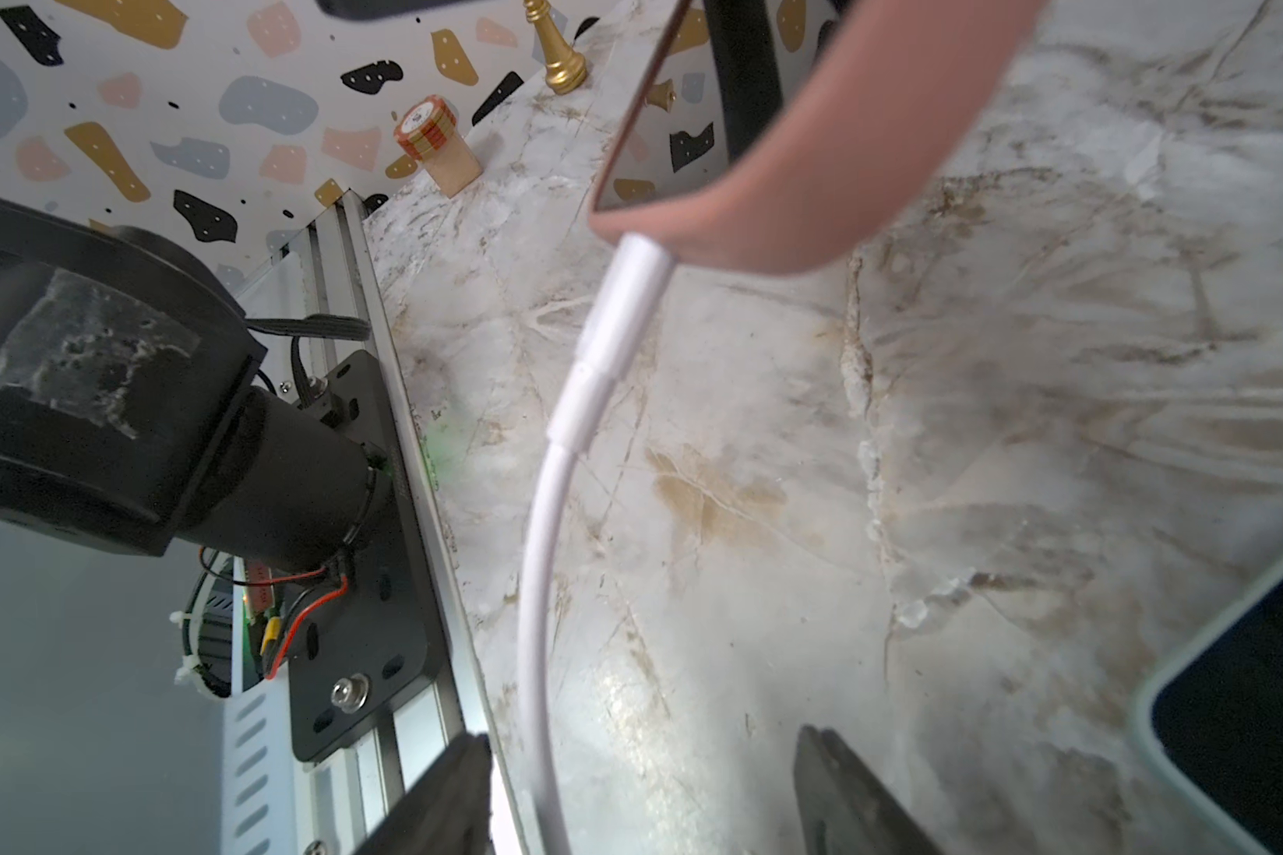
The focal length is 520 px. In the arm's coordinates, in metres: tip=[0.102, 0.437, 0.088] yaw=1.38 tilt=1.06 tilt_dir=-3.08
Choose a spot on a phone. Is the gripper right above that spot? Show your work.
Phone: pixel (1269, 719)
Where the gripper would land: (749, 774)
Gap right in the picture ≈ 0.111 m
Gap up in the picture ≈ 0.008 m
Picture right, in the arm's axes = (cos(yaw), sin(yaw)) = (cos(1.38), sin(1.38)) = (0.190, 0.982)
Picture up, in the arm's axes = (-sin(yaw), cos(yaw)) = (-0.982, 0.190)
Move = gap right · picture right + gap up · picture up = 0.111 · (0.190, 0.982) + 0.008 · (-0.982, 0.190) = (0.013, 0.111) m
New position = tip + move = (0.102, 0.437) + (0.013, 0.111) = (0.115, 0.548) m
Length of the move = √(0.013² + 0.111²) = 0.112 m
Lined up (within 0.02 m)? 0.112 ≥ 0.02, so no
